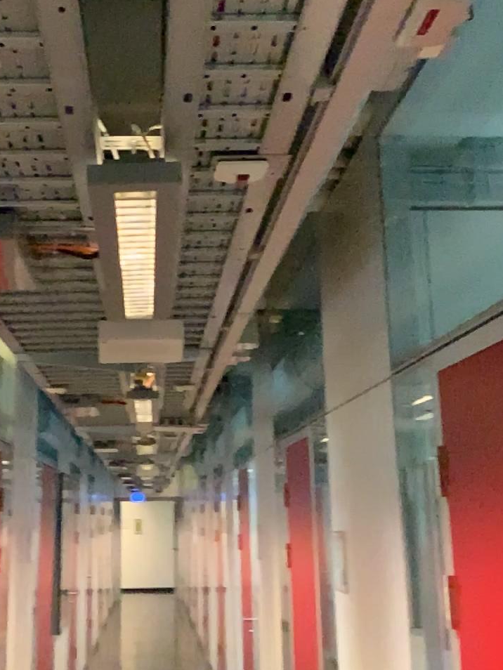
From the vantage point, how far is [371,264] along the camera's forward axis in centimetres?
362

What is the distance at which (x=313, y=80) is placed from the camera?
59.0 inches

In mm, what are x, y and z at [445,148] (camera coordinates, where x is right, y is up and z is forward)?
(689, 661, 3971)

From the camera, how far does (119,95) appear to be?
3.51m

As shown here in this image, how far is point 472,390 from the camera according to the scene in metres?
2.64

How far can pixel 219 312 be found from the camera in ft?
10.4

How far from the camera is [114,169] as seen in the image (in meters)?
1.80

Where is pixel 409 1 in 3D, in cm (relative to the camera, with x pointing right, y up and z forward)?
(18, 38, 126)

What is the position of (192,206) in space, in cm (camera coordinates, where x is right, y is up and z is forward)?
(-11, 25, 218)

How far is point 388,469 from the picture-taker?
143 inches

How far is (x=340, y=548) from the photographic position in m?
4.18

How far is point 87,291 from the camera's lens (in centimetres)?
290
